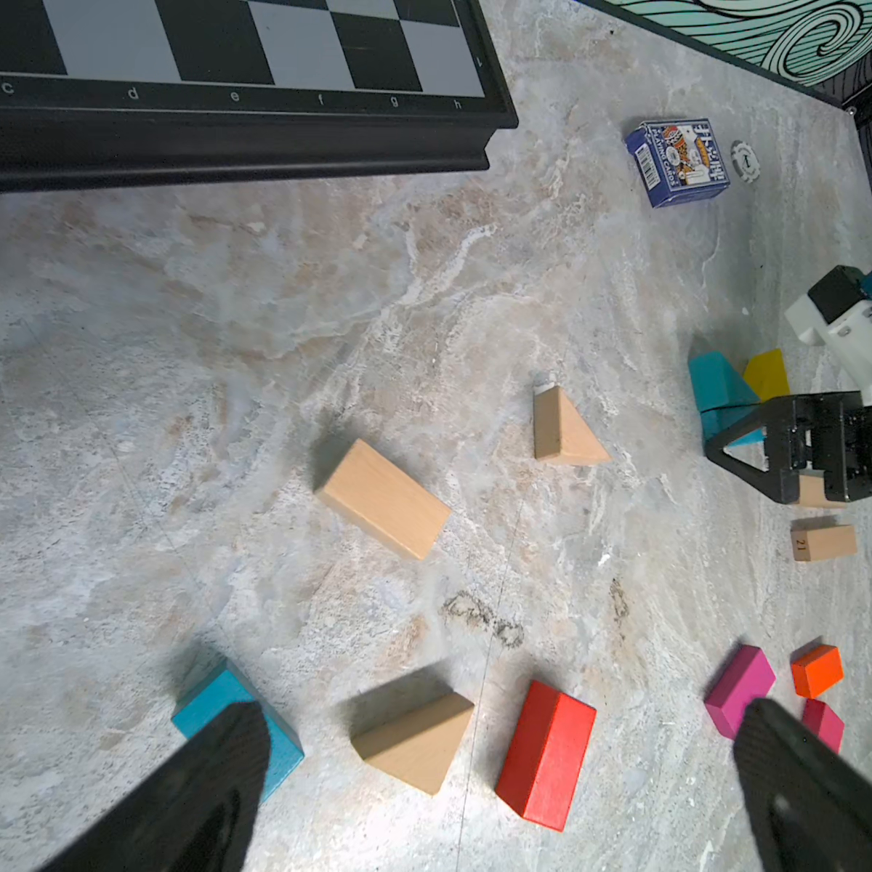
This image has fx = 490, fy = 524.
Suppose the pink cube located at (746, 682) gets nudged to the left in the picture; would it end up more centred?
Yes

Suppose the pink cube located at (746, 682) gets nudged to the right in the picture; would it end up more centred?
No

